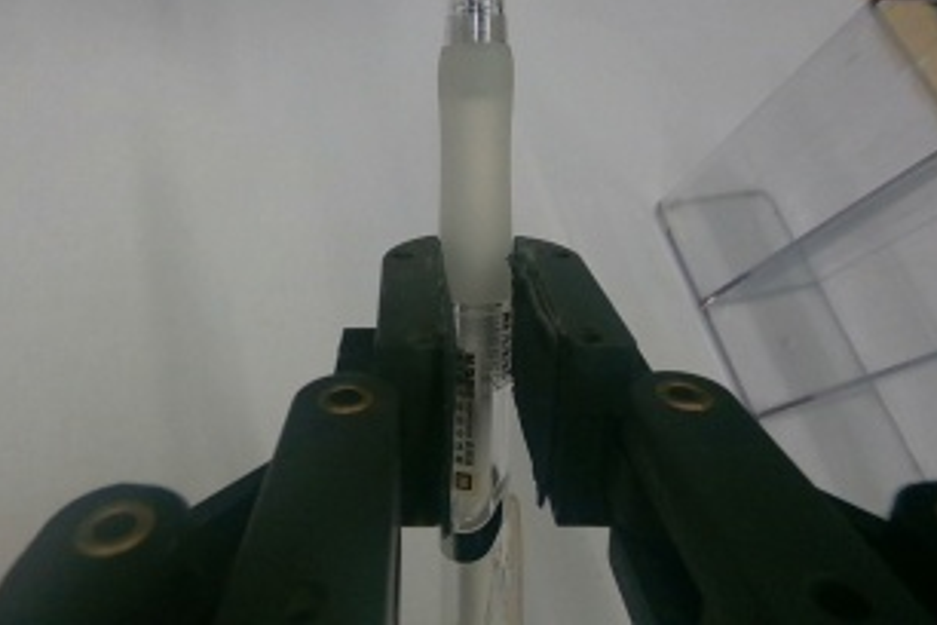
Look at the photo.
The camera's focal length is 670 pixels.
At its longest, the frosted white grip measures roughly 3.2 centimetres.
